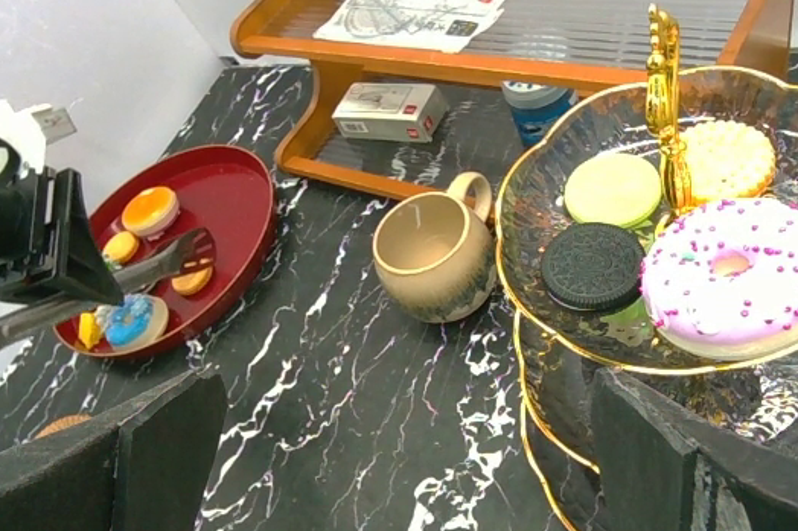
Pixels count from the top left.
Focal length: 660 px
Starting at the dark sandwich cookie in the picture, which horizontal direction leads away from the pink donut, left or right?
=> left
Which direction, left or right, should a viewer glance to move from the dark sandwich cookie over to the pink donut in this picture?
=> right
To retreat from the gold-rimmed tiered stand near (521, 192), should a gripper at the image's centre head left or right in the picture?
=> left
